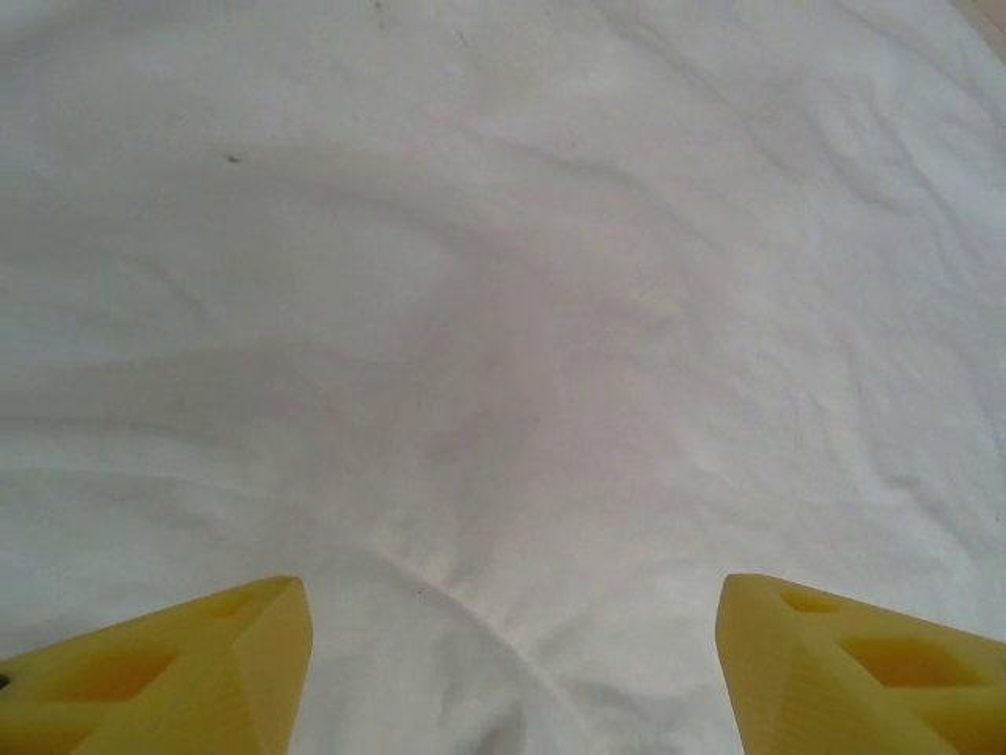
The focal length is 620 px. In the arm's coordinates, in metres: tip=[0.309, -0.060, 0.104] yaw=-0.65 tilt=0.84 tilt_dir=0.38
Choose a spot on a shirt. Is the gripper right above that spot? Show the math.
Shirt: pixel (503, 315)
Where the gripper would land: (357, 575)
Gap right in the picture ≈ 0.044 m
Gap up in the picture ≈ 0.080 m
Picture right, in the arm's axes = (cos(yaw), sin(yaw)) = (cos(-0.65), sin(-0.65)) = (0.796, -0.605)
Picture up, in the arm's axes = (-sin(yaw), cos(yaw)) = (0.605, 0.796)
Move = gap right × picture right + gap up × picture up = 0.044 × (0.796, -0.605) + 0.080 × (0.605, 0.796) = (0.083, 0.037) m
Goal = tip + move = (0.309, -0.060) + (0.083, 0.037) = (0.392, -0.023) m
Distance to move = √(0.083² + 0.037²) = 0.091 m
Lined up (within 0.02 m)? 0.091 ≥ 0.02, so no
